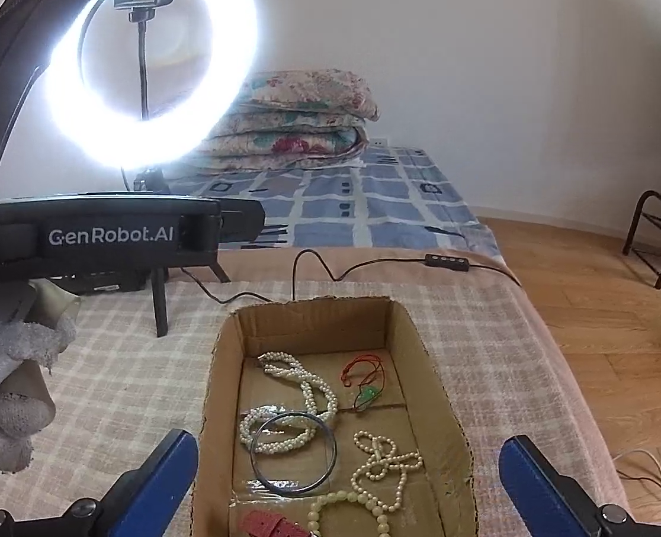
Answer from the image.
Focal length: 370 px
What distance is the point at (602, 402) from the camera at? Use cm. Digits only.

66.1

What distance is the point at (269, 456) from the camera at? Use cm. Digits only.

26.4

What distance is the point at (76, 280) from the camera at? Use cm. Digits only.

48.4

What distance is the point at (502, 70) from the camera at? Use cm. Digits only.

130.4

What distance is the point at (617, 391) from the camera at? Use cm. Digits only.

68.5

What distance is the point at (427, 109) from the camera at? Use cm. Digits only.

144.7

